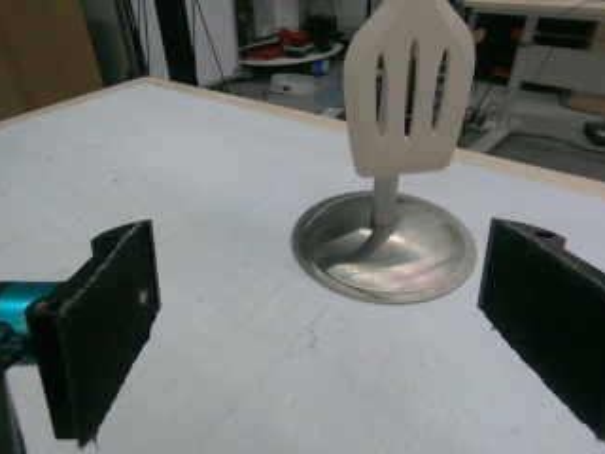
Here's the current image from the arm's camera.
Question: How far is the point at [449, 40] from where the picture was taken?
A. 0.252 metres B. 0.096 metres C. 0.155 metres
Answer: A. 0.252 metres

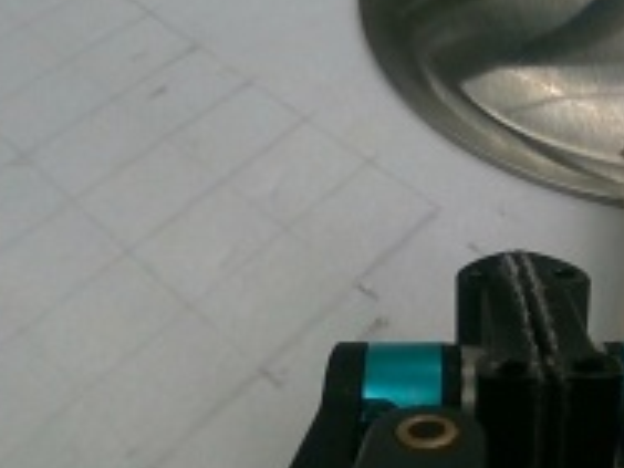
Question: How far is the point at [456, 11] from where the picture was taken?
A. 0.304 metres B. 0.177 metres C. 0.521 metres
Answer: B. 0.177 metres

